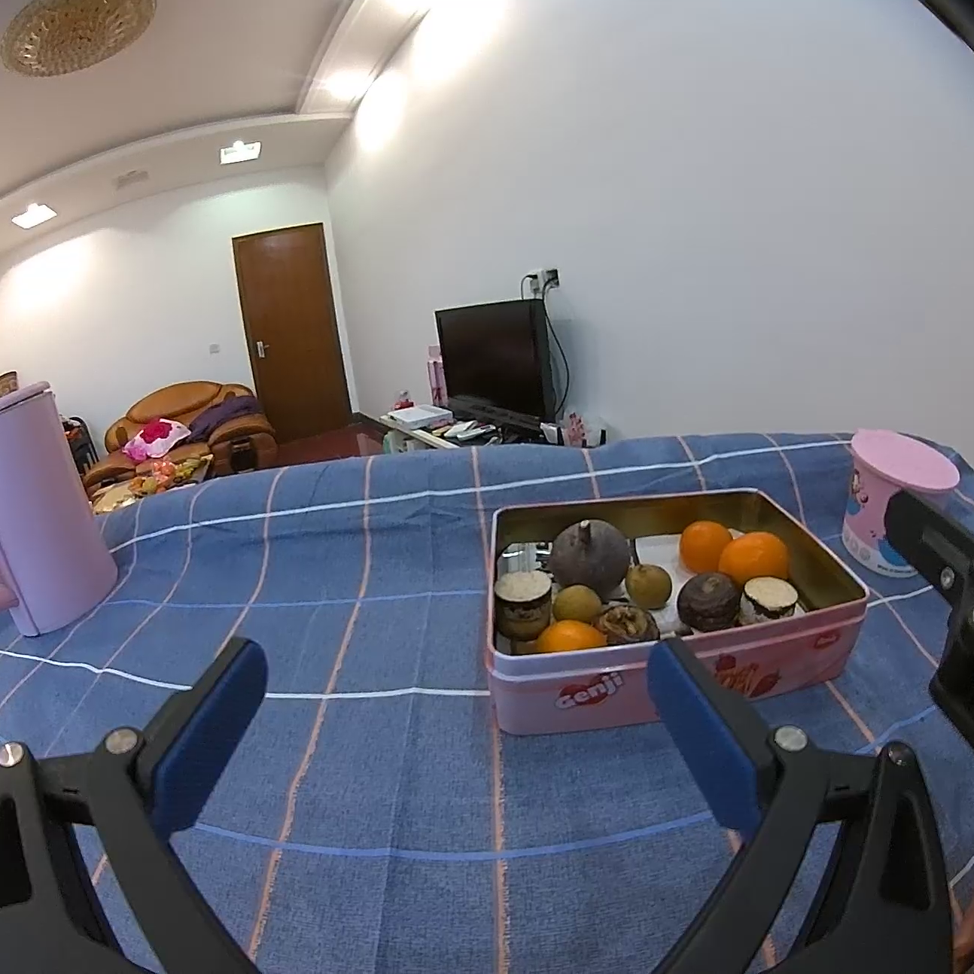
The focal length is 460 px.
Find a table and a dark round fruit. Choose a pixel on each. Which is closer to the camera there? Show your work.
Table: at (391, 785), depth ≈ 17.2 cm
Dark round fruit: at (589, 557), depth ≈ 25.8 cm
Depths: 17.2 < 25.8
Answer: table
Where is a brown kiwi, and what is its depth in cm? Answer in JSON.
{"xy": [577, 601], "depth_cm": 24.9}
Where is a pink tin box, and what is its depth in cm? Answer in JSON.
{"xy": [595, 701], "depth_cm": 18.1}
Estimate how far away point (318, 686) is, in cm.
23.6
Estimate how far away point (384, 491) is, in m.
0.367
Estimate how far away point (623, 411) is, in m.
1.429
